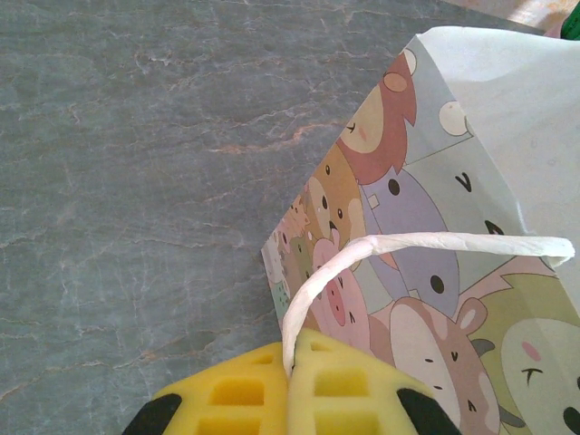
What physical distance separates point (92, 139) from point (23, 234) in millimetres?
105

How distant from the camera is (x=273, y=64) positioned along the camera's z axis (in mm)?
418

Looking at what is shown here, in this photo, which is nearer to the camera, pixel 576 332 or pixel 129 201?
pixel 576 332

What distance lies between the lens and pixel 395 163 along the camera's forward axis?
0.124 m

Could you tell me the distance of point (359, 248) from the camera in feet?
0.282

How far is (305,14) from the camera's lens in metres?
0.454

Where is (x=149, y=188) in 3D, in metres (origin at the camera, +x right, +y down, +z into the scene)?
(-0.130, -0.029, 0.339)

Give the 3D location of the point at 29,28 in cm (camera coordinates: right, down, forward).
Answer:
(-26.0, -19.3, 35.9)

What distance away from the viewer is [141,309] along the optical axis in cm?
30.6

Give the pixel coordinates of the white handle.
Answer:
(409, 242)

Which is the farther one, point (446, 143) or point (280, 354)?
point (446, 143)

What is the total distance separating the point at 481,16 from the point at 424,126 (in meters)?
0.575

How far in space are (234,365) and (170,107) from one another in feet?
1.143

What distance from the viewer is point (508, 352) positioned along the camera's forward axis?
97 millimetres

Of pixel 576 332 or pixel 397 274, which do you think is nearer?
pixel 576 332

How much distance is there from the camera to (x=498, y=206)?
0.090m

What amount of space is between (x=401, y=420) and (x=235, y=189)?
0.318 metres

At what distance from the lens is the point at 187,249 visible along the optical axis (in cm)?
33.0
